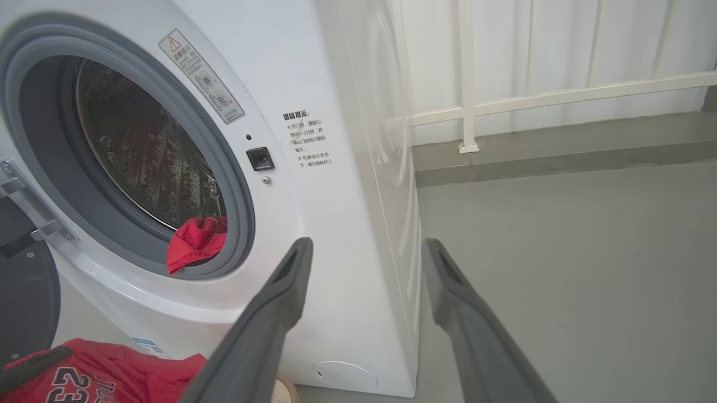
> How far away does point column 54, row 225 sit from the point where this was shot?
About 38.0 cm
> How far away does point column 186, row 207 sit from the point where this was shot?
About 55.3 cm
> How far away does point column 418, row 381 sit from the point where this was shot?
About 46.1 cm
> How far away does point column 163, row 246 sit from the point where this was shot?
About 42.0 cm
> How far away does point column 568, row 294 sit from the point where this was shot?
About 54.0 cm
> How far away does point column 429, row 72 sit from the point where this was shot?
About 88.3 cm
